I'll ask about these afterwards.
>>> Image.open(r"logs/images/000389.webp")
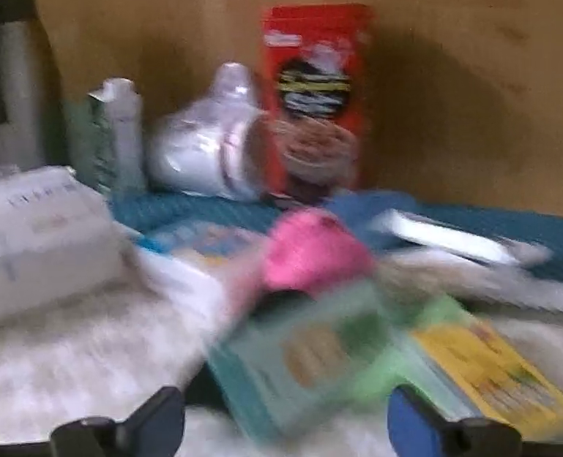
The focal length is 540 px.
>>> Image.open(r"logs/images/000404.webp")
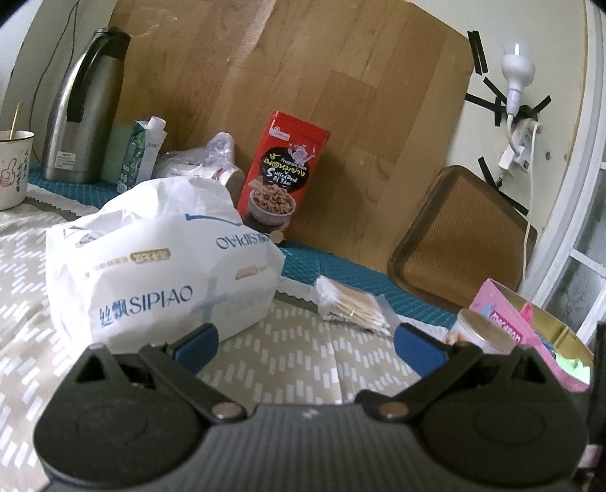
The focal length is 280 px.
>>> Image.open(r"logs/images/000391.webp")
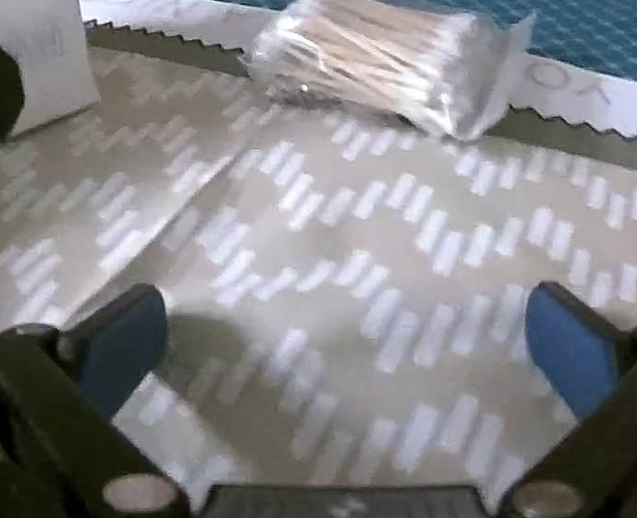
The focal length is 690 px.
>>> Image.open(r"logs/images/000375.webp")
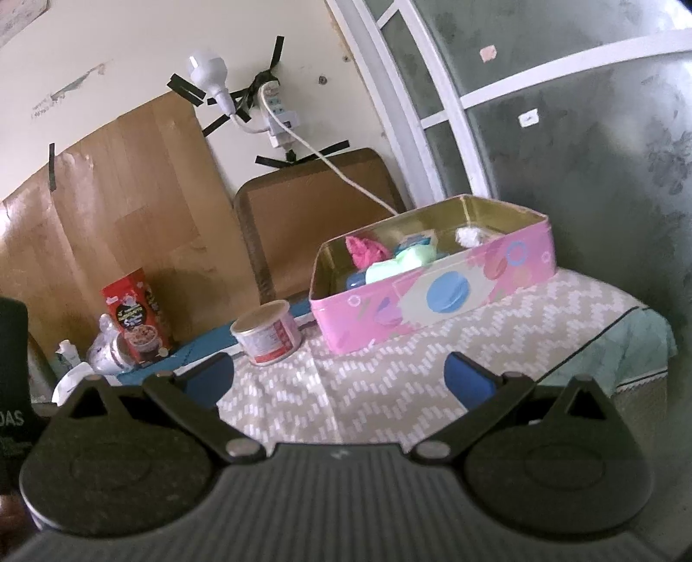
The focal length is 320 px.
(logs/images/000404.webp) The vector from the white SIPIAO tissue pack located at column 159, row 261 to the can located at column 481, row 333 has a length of 0.28 m.
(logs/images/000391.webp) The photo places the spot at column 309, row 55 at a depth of 0.20 m.
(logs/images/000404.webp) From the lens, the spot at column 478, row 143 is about 0.46 m away.
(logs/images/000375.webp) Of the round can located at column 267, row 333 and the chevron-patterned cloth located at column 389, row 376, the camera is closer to the chevron-patterned cloth.
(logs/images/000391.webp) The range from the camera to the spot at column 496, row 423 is 0.13 m.
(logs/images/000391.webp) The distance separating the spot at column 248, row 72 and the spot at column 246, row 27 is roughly 0.04 m.
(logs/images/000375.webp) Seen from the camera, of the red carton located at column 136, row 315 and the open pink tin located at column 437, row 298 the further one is the red carton.
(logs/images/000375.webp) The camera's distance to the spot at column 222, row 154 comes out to 0.61 m.
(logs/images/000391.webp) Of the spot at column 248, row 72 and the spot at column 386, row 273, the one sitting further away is the spot at column 248, row 72.
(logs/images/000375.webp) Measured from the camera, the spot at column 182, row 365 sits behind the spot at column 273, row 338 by 0.10 m.
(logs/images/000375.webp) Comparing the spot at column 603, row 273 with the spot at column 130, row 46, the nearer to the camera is the spot at column 603, row 273.
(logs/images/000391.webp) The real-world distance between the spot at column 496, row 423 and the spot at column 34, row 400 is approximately 0.09 m.
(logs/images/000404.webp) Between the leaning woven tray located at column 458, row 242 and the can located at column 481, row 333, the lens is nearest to the can.
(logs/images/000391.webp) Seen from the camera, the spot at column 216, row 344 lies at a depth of 0.15 m.
